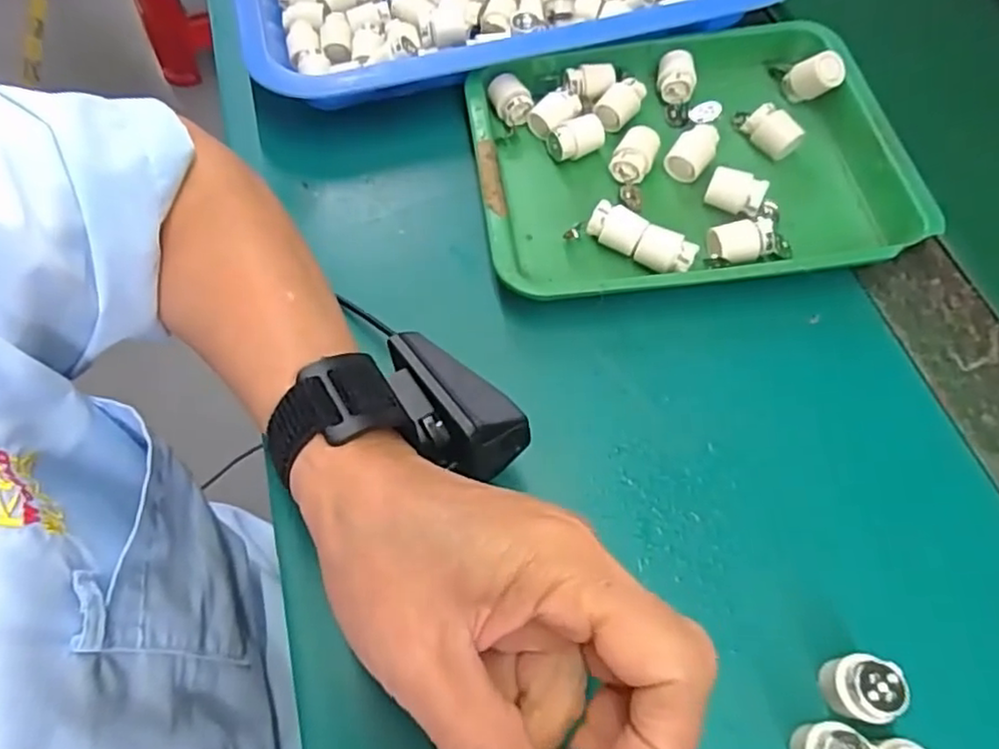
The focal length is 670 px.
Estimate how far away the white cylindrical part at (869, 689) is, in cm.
24.5
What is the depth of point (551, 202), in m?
0.350
